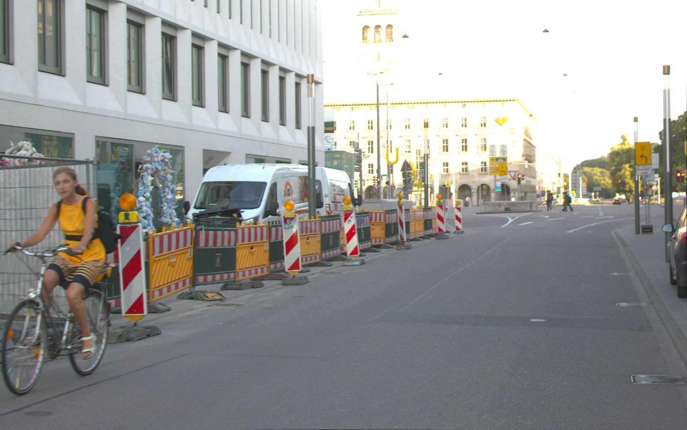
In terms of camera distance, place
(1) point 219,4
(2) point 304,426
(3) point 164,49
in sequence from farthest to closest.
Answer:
(1) point 219,4 → (3) point 164,49 → (2) point 304,426

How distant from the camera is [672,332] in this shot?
47.3ft

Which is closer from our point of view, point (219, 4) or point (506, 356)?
point (506, 356)

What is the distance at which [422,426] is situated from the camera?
8.21 metres

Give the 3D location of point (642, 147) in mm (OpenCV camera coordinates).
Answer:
(11411, -2358, 46446)

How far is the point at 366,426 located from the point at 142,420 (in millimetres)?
1498

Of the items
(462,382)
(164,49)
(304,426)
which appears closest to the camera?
(304,426)

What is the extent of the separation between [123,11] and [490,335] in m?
20.1

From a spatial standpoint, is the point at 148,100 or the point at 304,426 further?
the point at 148,100

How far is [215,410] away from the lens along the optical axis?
868cm

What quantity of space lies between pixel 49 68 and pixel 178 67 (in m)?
9.68

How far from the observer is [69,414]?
837 centimetres

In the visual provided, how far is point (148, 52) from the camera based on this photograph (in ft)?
111

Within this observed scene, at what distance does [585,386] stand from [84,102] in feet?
67.2

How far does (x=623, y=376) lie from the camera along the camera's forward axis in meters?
10.8

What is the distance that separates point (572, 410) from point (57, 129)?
20340mm

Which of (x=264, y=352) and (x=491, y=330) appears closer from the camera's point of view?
(x=264, y=352)

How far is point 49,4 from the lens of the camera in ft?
88.8

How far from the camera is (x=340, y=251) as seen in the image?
28334 millimetres

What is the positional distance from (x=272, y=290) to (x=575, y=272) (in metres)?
6.87

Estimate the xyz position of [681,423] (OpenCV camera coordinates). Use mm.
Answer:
(2405, 1492, 8668)

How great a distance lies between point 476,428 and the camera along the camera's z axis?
8.24 m

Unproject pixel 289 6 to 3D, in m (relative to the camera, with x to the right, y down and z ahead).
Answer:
(-1.98, -7.77, 47.20)
